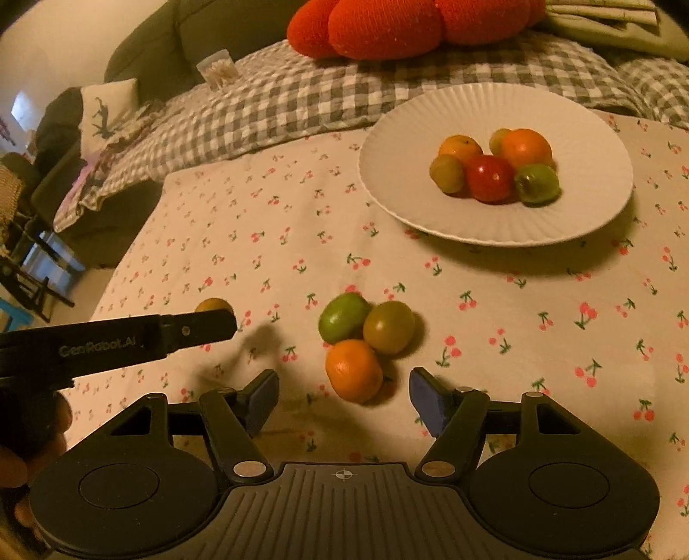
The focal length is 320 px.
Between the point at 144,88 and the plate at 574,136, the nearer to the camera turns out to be the plate at 574,136.
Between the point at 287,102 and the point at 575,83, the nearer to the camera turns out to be the point at 575,83.
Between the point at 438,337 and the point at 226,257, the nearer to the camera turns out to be the point at 438,337.
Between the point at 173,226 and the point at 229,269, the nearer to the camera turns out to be the point at 229,269.
